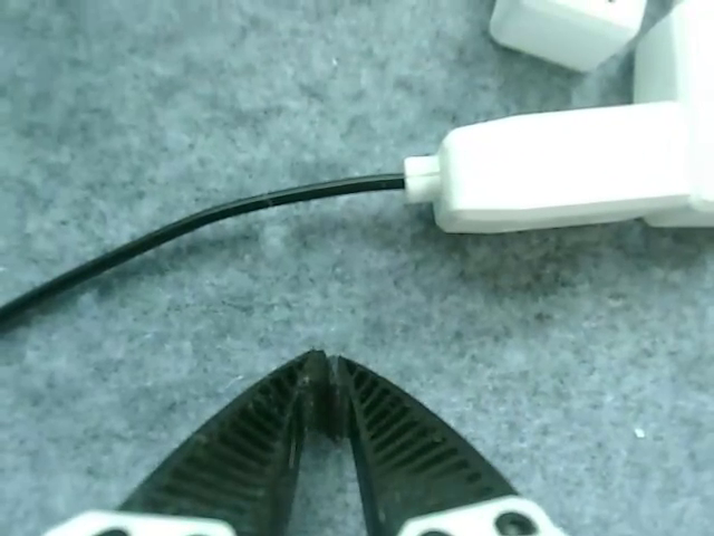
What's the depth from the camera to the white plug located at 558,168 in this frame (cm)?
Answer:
10.0 cm
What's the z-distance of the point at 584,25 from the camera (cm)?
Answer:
11.1 cm
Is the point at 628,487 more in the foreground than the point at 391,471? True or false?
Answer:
false
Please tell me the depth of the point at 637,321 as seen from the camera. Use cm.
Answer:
12.7 cm
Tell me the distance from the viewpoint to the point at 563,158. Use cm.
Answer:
10.1 cm
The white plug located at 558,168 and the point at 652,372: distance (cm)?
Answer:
6.3 cm
